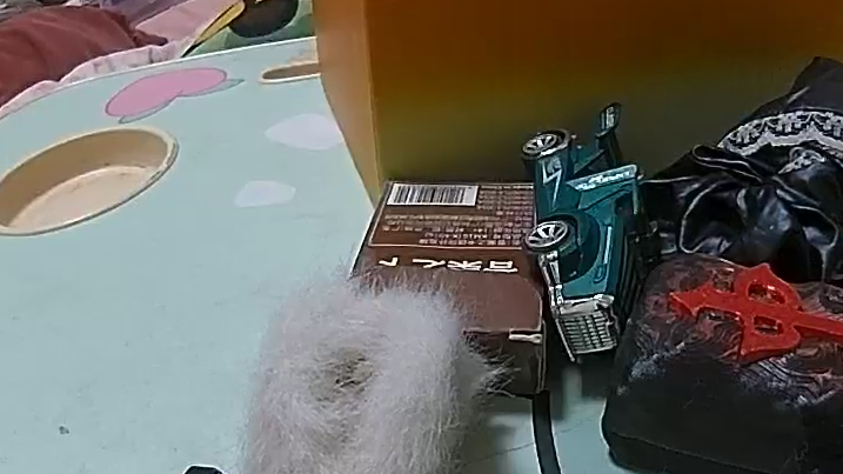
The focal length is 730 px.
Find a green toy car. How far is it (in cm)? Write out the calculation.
Pixel: (588, 228)
Edge pixels: (526, 234), (638, 230)
Span in the image = sqrt((638 - 526)^2 + (234 - 230)^2) = 112 px
Actual span: about 2.3 cm
Distance from the camera = focal length * actual span / span in the image = 730 * 2.3 / 112 = 15.0 cm
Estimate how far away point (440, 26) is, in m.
0.167
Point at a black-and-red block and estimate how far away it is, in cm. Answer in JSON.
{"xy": [774, 387], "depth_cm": 11.1}
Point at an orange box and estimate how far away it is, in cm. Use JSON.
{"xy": [656, 28], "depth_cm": 18.4}
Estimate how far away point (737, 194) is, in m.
0.153
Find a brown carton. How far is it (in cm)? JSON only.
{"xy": [462, 264], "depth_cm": 14.9}
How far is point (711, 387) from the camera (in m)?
0.115
